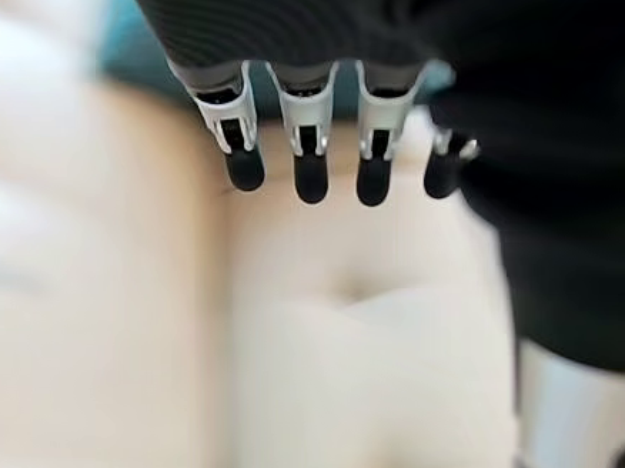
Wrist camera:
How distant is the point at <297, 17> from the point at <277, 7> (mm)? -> Approximately 3 mm
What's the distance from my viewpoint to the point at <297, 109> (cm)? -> Approximately 17.5 cm
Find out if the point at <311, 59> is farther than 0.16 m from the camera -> Nope
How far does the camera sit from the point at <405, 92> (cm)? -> Approximately 16.1 cm
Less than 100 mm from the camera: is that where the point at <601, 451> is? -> Yep
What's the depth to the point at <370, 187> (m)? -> Approximately 0.193 m
